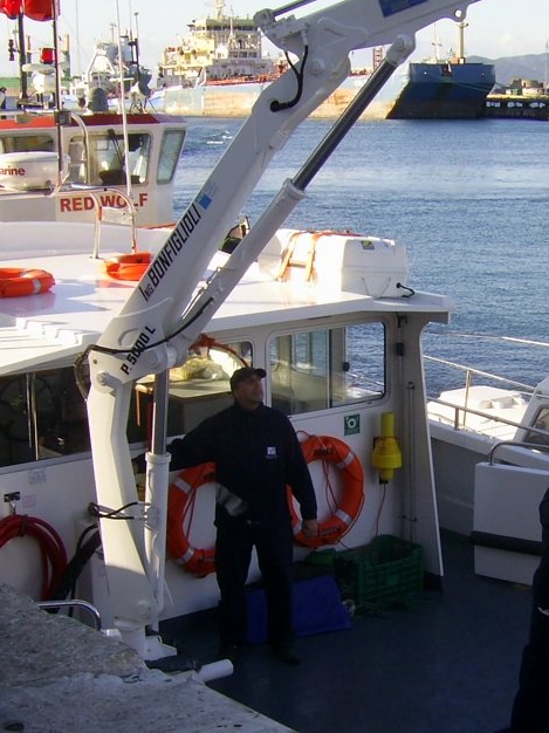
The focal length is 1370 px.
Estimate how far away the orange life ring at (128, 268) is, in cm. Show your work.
Edge pixels: (104, 263), (151, 263)
Actual size ≈ 29.0 cm
Size in the image = 151 − 104 = 47 px
Distance from the camera = focal length × actual size ÷ size in the image = 1370 × 29.0 ÷ 47 = 845.3 cm
